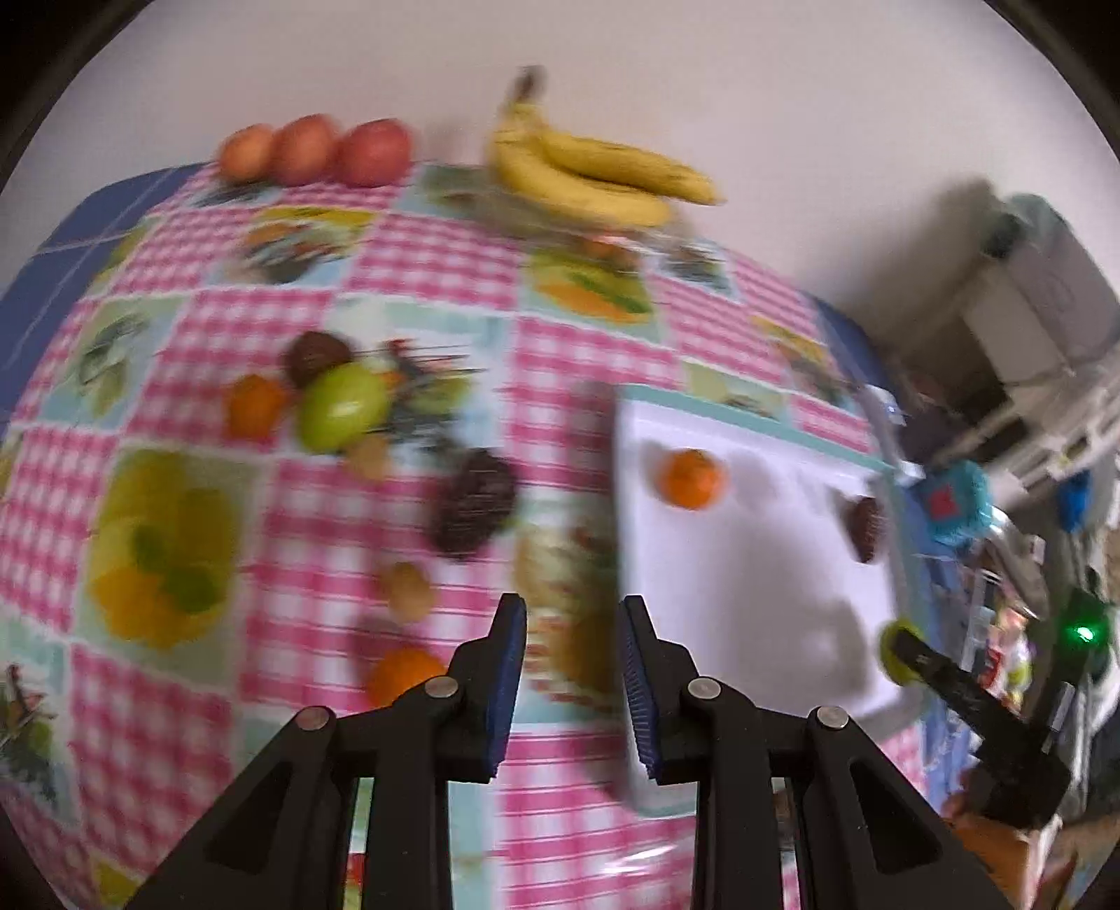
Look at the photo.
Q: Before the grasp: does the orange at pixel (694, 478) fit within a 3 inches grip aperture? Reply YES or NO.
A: YES
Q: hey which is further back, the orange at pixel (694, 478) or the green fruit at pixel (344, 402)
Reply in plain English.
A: Probably the orange.
